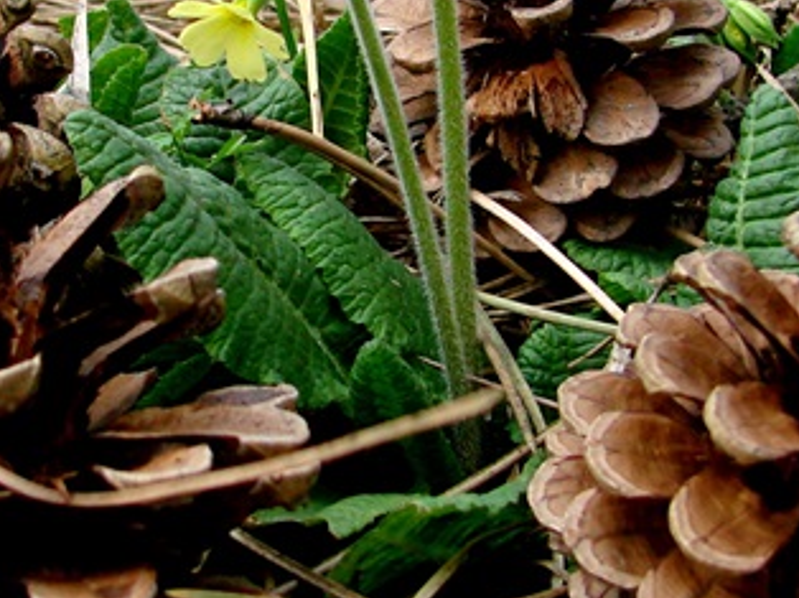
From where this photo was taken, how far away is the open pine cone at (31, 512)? 0.226 m.
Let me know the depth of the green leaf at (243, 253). 0.273 m.
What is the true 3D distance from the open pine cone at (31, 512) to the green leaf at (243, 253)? 0.056 m.
